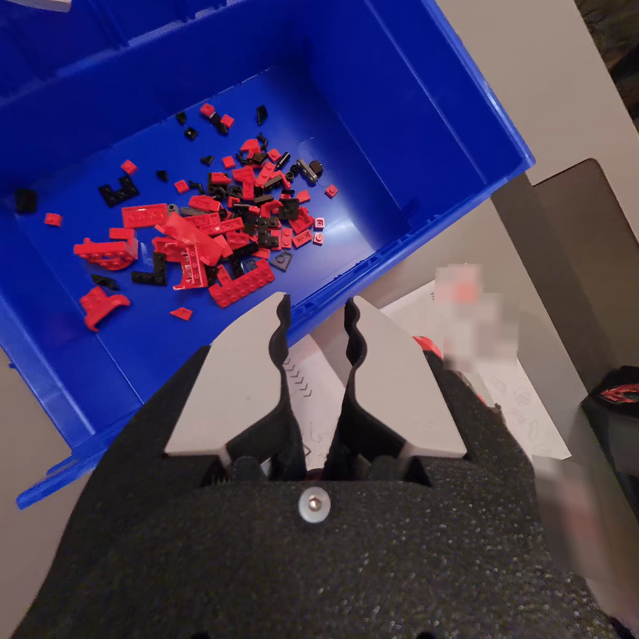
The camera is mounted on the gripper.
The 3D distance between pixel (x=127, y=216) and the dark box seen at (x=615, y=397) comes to 17.1 inches.
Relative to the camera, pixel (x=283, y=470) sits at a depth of 8.3 inches.
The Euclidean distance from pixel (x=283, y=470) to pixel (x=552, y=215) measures 13.7 inches.
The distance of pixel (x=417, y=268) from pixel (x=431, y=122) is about 4.2 inches.
